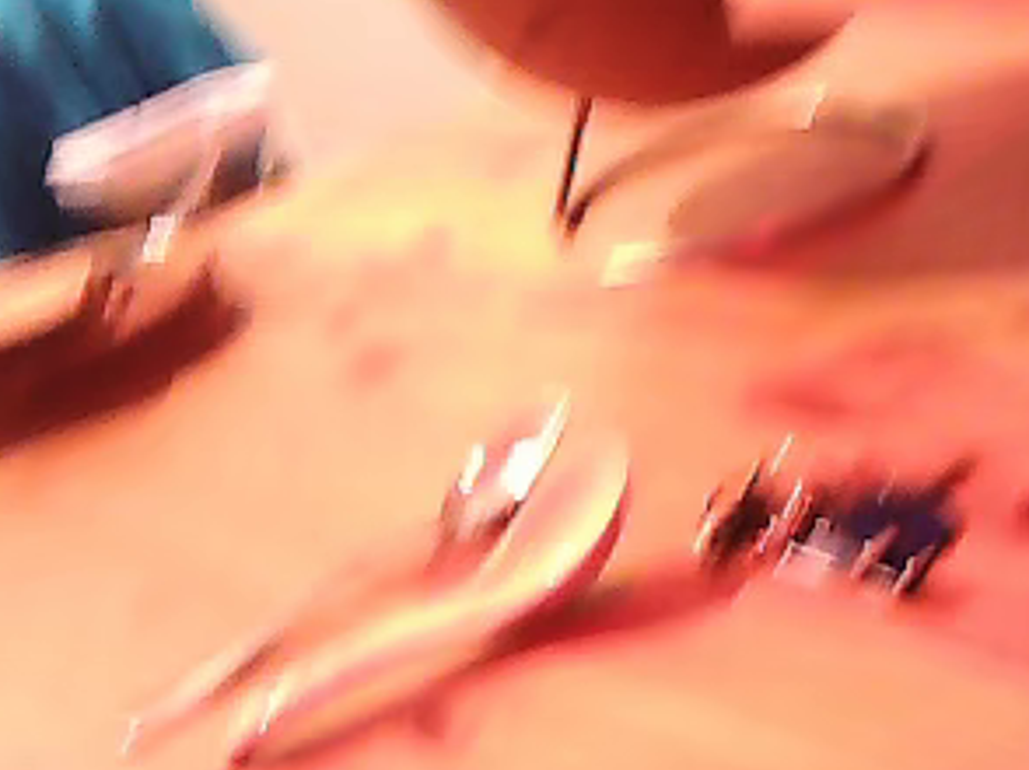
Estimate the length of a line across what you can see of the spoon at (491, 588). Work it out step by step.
Actual size ~ 14.2 cm
Edge pixels: (247, 764), (628, 491)
Apparent size = sqrt((628 - 247)**2 + (764 - 491)**2) = 469 px
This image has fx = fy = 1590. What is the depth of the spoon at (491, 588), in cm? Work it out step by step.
Distance from the camera = focal length * actual size / apparent size = 1590 * 14.2 / 469 = 48.1 cm
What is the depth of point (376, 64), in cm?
301.4
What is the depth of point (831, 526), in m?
0.487
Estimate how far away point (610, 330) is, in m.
0.686
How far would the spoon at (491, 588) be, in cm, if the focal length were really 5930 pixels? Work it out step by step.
Distance from the camera = focal length * actual size / apparent size = 5930 * 14.2 / 469 = 179.5 cm
